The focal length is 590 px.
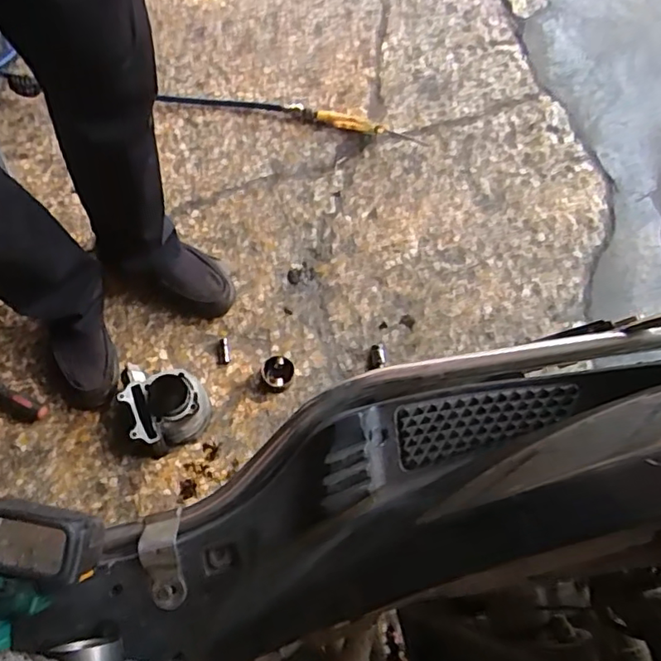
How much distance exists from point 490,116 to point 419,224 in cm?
28.4

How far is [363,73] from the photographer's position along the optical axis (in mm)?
1206

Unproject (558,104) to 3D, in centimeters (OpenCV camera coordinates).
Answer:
(41.7, -41.6, 121.8)

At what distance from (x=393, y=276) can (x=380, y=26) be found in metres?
0.57

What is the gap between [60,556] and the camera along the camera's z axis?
1.421 feet

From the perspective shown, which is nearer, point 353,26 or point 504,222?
point 504,222

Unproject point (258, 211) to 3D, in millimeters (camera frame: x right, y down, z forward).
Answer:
(-133, -207, 1057)

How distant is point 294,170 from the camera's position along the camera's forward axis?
110.5 cm

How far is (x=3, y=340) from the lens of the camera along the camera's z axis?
0.89m

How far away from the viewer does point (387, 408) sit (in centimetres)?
51.2

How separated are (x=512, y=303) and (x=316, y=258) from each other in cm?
33.2

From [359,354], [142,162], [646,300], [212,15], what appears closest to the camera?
[142,162]

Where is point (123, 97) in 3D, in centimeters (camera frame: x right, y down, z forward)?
(-22.0, -24.3, 61.6)

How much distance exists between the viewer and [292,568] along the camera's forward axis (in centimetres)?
48.7

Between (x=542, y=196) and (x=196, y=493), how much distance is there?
2.619 ft

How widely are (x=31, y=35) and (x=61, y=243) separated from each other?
27.3 cm

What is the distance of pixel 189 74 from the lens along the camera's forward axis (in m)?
1.17

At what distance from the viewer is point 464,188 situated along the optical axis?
1120 millimetres

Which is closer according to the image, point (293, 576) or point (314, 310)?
point (293, 576)

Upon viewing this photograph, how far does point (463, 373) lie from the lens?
52.4 cm

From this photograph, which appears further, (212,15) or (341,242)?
(212,15)

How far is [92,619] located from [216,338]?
1.728 feet

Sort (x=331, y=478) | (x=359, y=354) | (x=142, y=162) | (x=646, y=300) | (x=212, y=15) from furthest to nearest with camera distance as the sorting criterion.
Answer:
(x=212, y=15)
(x=646, y=300)
(x=359, y=354)
(x=142, y=162)
(x=331, y=478)
